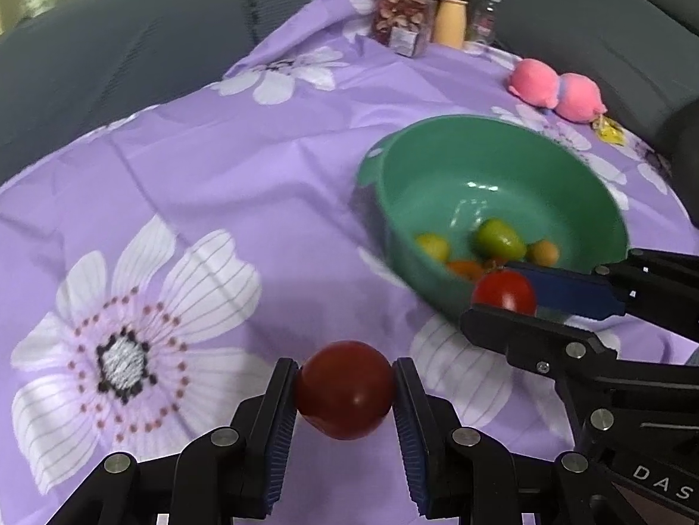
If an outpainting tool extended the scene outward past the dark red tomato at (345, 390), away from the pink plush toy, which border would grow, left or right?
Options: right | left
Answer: left
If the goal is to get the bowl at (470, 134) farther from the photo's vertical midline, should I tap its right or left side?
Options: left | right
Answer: left
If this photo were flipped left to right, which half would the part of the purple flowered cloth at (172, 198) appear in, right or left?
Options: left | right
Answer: right
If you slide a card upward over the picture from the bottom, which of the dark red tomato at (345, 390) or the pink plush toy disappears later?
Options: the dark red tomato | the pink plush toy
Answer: the pink plush toy
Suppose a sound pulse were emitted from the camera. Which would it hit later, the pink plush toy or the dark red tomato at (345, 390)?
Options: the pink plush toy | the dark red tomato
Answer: the pink plush toy
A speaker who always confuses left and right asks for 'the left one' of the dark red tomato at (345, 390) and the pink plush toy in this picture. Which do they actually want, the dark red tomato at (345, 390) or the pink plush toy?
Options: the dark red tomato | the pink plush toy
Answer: the pink plush toy
